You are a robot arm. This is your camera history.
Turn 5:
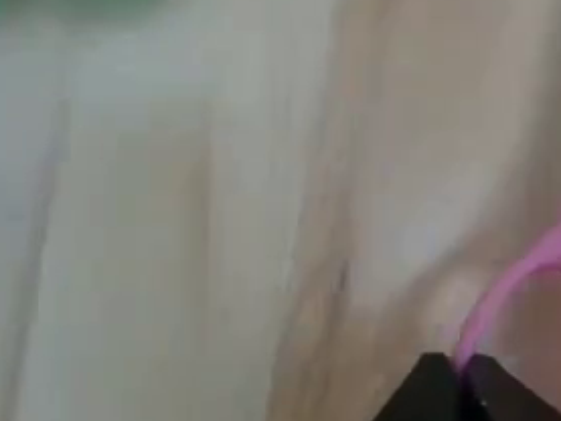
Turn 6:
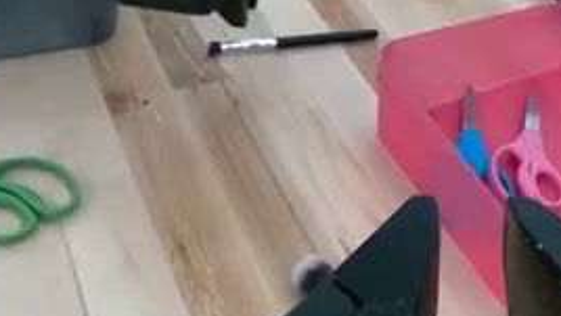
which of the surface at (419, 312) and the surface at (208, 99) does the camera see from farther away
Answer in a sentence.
I'd go with the surface at (208, 99).
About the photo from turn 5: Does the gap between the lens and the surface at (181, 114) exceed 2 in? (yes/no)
yes
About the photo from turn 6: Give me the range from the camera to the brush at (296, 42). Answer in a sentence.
That's 20.4 in.
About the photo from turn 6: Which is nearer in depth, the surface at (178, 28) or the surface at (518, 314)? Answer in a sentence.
The closer one is the surface at (518, 314).
